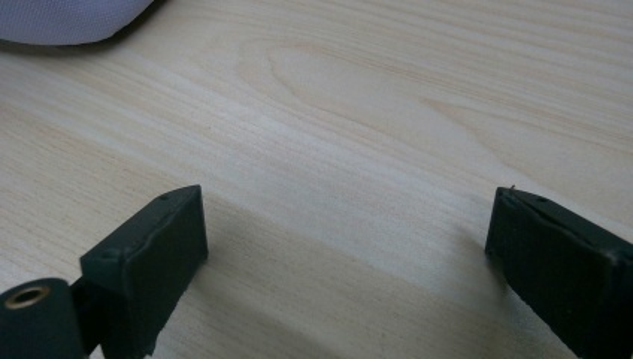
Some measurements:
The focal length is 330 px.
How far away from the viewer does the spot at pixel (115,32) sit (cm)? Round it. 14 cm
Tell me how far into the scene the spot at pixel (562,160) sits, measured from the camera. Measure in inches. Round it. 5 in
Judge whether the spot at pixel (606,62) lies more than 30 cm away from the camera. nope
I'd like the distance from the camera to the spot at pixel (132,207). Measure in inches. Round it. 4 in
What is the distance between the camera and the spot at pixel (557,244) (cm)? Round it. 7 cm
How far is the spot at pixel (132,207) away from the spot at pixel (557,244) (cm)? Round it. 12 cm
